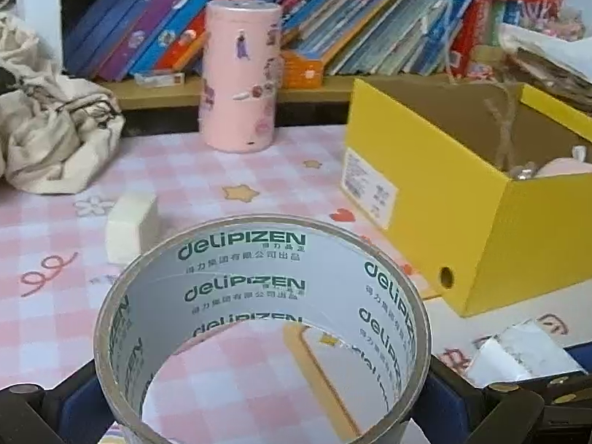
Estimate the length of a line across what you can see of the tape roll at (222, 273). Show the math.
Actual size ≈ 7.3 cm
Opposite edges: (95, 362), (429, 362)
Apparent size = 429 − 95 = 334 px
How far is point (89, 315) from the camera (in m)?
0.370
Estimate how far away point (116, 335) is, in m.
0.126
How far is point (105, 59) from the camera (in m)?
0.662
